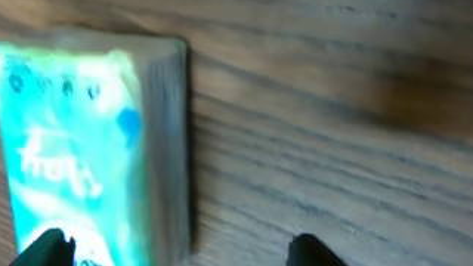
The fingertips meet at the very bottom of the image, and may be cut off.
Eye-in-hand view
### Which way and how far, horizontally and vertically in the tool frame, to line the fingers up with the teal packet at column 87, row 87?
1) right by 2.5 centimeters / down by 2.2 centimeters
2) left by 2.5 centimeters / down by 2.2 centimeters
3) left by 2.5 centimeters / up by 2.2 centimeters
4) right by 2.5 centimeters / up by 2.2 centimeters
3)

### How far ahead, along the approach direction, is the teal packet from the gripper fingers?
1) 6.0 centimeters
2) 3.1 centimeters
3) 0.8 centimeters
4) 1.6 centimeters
2)

